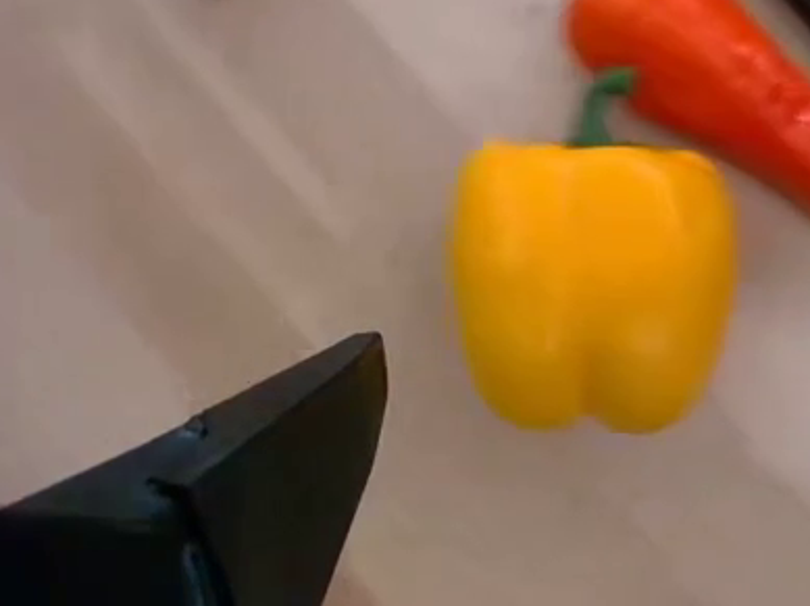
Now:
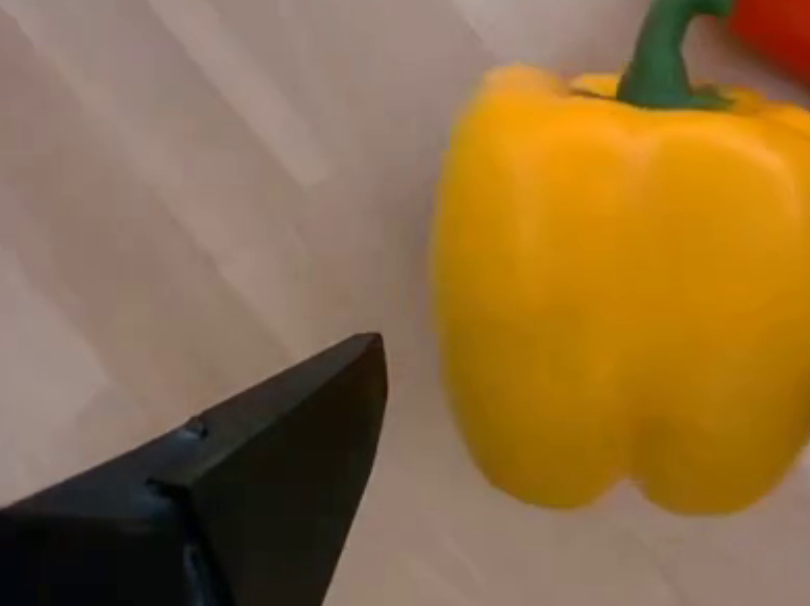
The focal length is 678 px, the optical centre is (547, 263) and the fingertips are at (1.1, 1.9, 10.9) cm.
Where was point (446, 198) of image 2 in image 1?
[457, 222]
